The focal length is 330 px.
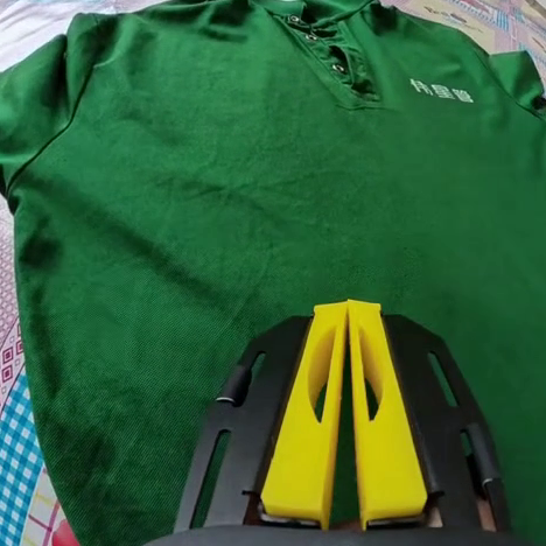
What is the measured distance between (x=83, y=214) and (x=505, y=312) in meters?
0.347

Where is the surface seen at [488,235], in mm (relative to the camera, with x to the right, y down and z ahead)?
(194, -40, 257)

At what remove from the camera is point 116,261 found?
0.218m

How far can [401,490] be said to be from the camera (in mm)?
55

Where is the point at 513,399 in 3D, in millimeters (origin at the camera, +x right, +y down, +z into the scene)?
(190, 100, 201)

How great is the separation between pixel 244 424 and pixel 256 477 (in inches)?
0.61

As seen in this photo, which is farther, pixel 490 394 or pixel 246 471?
pixel 490 394

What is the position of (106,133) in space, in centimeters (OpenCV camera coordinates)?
(-15.0, -12.2, 26.6)

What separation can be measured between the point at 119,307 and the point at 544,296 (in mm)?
356

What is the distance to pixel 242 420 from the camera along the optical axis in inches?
3.10

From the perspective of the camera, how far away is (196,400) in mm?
184

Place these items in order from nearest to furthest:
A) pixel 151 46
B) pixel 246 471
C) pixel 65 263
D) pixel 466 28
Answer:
1. pixel 246 471
2. pixel 65 263
3. pixel 151 46
4. pixel 466 28

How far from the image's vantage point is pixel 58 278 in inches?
8.30

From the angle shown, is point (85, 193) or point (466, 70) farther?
point (466, 70)

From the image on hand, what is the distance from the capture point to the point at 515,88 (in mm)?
403

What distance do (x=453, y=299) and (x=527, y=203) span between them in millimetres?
180

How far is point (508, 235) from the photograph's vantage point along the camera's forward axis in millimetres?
261

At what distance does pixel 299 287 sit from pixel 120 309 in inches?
4.62

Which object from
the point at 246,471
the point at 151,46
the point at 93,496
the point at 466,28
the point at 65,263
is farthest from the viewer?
the point at 466,28

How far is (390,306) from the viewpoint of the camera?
0.217 m

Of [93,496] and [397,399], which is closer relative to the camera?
[397,399]

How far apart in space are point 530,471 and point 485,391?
0.295 feet

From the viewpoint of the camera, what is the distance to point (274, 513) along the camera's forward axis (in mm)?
58
